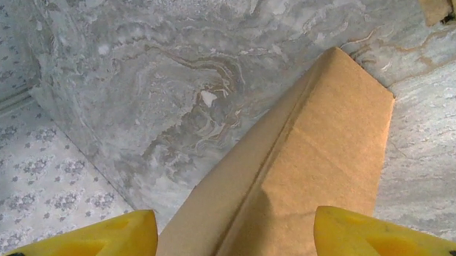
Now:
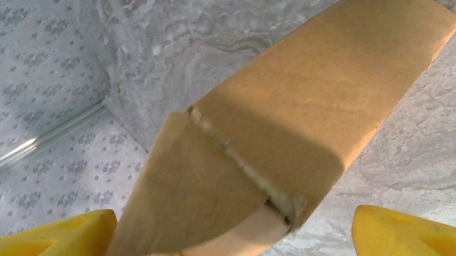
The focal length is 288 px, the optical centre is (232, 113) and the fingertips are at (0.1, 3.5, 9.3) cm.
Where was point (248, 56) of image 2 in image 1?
[212, 76]
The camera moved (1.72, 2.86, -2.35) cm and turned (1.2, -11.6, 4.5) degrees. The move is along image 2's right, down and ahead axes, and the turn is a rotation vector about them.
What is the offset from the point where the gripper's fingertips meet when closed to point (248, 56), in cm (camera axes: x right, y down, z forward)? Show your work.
Same point in image 1: (212, 76)
Lens distortion: small
Without the rotation = (212, 76) rotated by (-1.2, 11.6, -4.5) degrees = (268, 81)
Disparity in y = 81 - 56 = 25 px
Pixels from centre = 81 - 113 = -32 px
Depth = (focal length · move down - pixels from centre · move ahead) / disparity = (288 · 2.86 - (-32) · (-2.35)) / 25 = (823.68 - 75.2) / 25 = 748.48 / 25 = 29.9 cm
Right of the camera = (x - centre x) · depth / focal length = (248 - 232) · 29.9 / 288 = 1.7 cm
Down from the camera = (y - centre y) · depth / focal length = (56 - 113) · 29.9 / 288 = -5.9 cm
From the fingertips = (right, down, depth) - fingertips = (1.7, -5.9, 29.9) - (0.1, 3.5, 9.3) = (1.6, -9.4, 20.6) cm
Would the fingertips close on that exact spot? no
